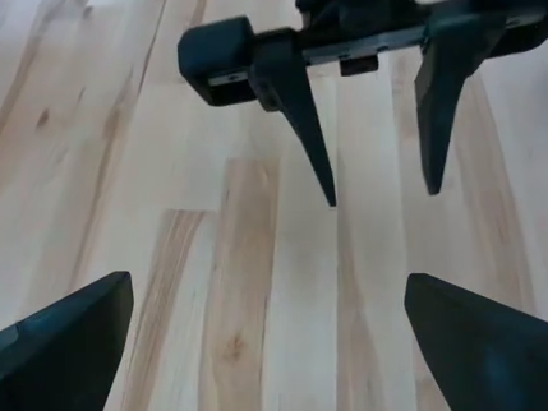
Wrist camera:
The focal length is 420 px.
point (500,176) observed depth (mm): 323
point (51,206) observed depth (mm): 313
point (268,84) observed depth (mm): 212
